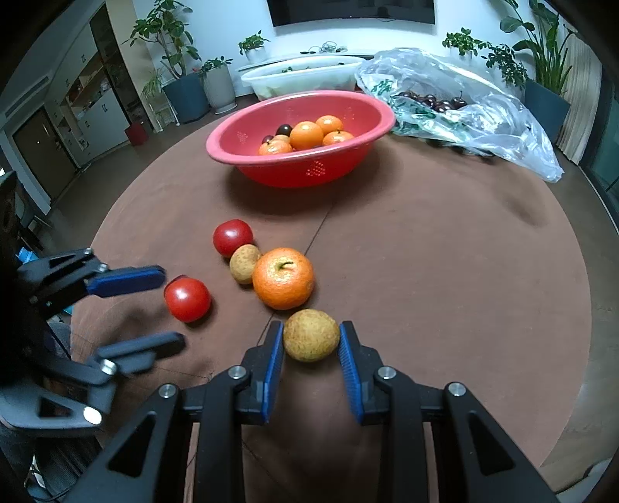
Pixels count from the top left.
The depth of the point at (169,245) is 8 in.
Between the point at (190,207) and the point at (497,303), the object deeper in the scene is the point at (190,207).
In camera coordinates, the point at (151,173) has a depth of 13 in.
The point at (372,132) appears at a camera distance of 6 in.
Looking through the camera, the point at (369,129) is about 9 in away.
